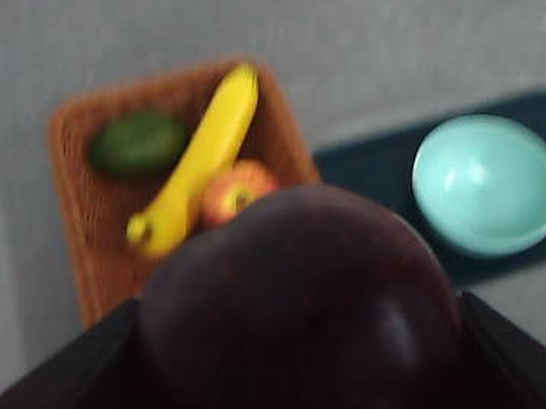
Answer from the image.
Teleop here, how wide is the green fruit located at column 137, row 143 so I can set the jaws (inches)? Round it. Number only.
2
For this image, determine the depth of the green fruit located at column 137, row 143. Measure in inches. Round it. Number only.
23
Now determine: the wicker basket located at column 95, row 224 or the plum located at column 298, row 348, which is farther from the camera?
wicker basket
The green fruit located at column 137, row 143 — how long is it (inches)? Round it. Number only.
3
